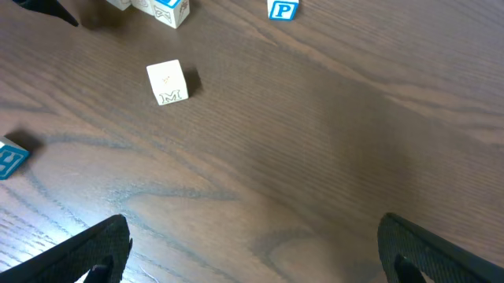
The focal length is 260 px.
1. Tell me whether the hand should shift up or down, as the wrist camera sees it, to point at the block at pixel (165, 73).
up
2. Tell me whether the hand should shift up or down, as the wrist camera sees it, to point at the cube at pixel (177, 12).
up
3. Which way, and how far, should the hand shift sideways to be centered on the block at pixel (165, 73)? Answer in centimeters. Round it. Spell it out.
left eight centimetres
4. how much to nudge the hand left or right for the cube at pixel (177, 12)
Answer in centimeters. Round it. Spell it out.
left eight centimetres
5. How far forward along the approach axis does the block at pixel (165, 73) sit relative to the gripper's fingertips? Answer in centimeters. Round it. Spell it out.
seventeen centimetres
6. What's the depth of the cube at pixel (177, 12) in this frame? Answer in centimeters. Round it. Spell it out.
twenty-seven centimetres
